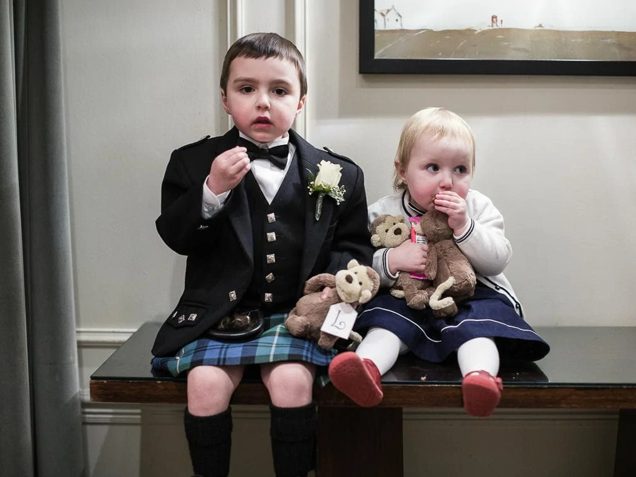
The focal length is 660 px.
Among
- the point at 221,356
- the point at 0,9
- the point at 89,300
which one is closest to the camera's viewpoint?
the point at 221,356

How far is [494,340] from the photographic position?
58.1 inches

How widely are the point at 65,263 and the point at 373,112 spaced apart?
0.93 meters

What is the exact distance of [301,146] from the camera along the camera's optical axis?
5.20 ft

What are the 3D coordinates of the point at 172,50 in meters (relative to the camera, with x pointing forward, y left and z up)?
(1.82, 0.40, 0.52)

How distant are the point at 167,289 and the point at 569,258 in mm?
1169

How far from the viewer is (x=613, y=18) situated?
1.79 metres

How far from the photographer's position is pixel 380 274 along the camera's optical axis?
1.57m

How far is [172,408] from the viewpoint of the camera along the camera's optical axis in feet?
6.35

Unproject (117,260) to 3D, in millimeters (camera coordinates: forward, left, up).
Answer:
(1904, 578, -64)

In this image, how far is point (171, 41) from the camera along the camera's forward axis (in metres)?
1.82

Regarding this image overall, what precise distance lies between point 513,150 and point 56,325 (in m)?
1.34

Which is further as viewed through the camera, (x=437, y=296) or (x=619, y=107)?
(x=619, y=107)

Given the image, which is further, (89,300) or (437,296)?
(89,300)

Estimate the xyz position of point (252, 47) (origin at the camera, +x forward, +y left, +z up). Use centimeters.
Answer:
(148, 15, 43)

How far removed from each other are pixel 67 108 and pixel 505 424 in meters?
1.56

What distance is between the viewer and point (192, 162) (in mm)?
1550

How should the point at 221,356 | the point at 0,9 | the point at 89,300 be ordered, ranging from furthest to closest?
the point at 89,300 → the point at 0,9 → the point at 221,356

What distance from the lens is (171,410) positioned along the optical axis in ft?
6.36

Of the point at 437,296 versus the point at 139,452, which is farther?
the point at 139,452

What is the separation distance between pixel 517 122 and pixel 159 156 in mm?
1010

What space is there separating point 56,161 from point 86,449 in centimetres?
85

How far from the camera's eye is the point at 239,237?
1.45 metres
